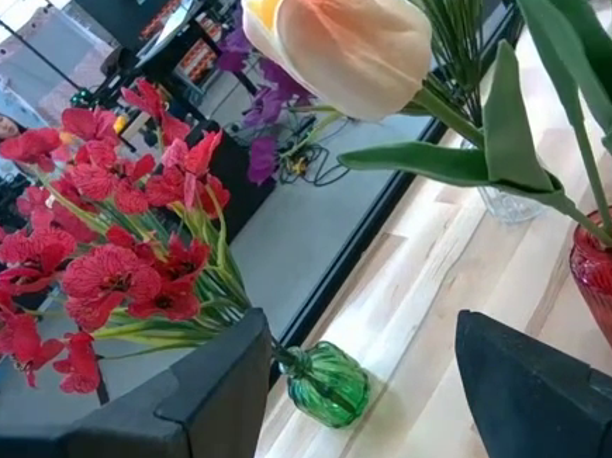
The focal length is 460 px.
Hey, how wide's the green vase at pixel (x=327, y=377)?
I'd put it at 7.4 centimetres.
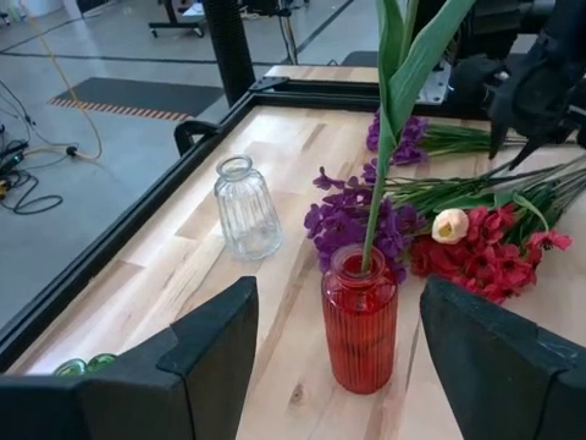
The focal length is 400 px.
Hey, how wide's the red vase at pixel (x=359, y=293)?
I'd put it at 4.8 centimetres.
